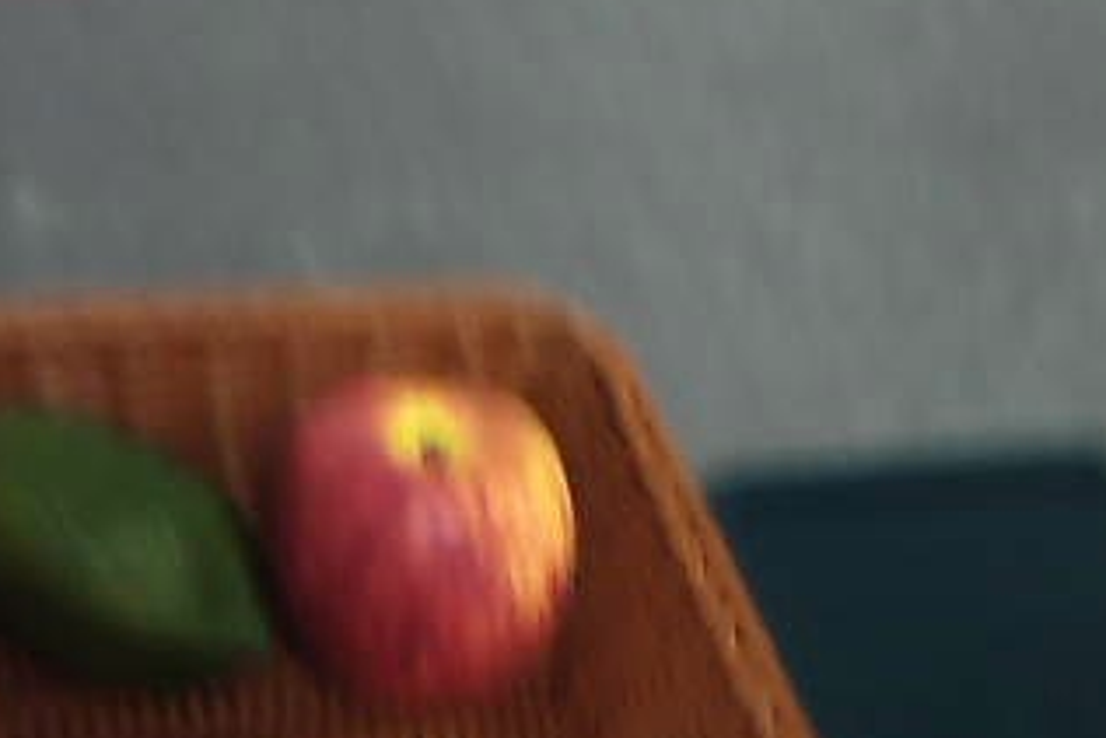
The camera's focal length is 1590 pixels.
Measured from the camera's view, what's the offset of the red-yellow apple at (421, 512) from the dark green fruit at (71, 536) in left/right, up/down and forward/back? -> Right: 0.074 m / up: 0.005 m / forward: 0.005 m.
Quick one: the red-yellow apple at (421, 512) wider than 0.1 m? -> No.
